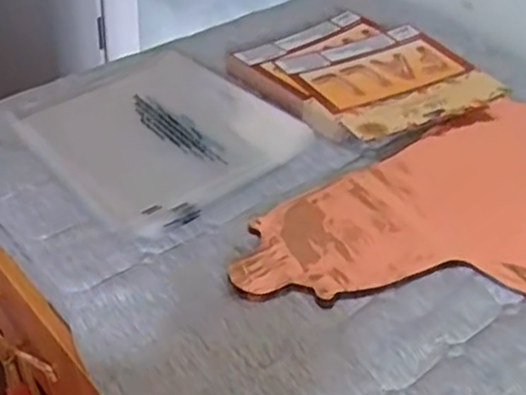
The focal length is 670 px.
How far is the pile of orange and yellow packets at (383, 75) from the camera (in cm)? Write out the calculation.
Opposite edges: (227, 57), (505, 93)
Physical span ≈ 30.1 cm
Span in the image = √((505 - 227)² + (93 - 57)²) = 280 px
Distance from the camera = focal length · physical span / span in the image = 670 · 30.1 / 280 = 72.0 cm
